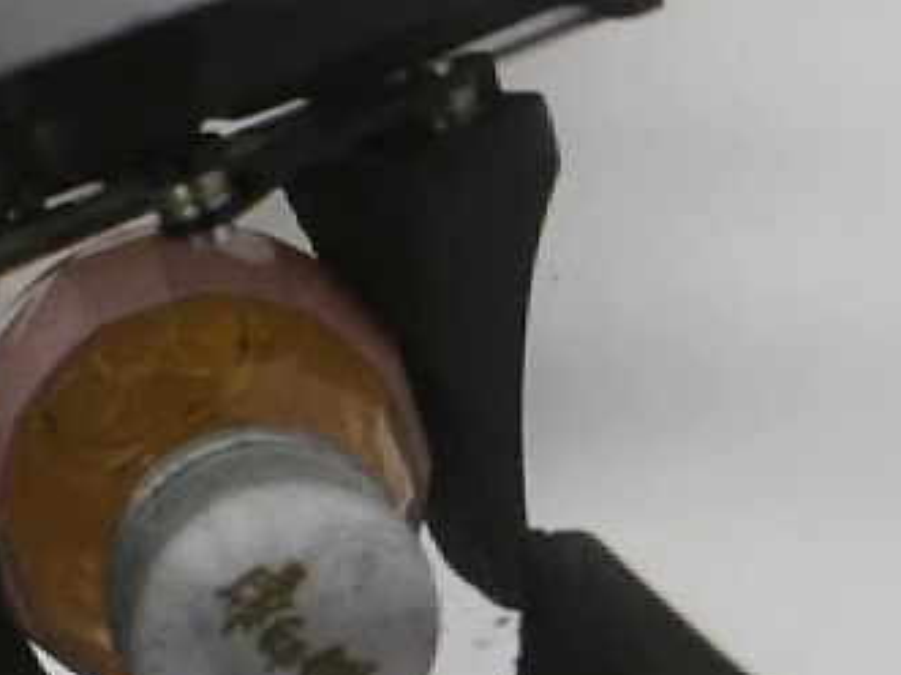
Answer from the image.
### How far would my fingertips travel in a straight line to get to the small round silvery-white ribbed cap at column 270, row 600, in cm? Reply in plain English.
The gap from the gripper tips to the small round silvery-white ribbed cap at column 270, row 600 is around 0.8 centimeters.

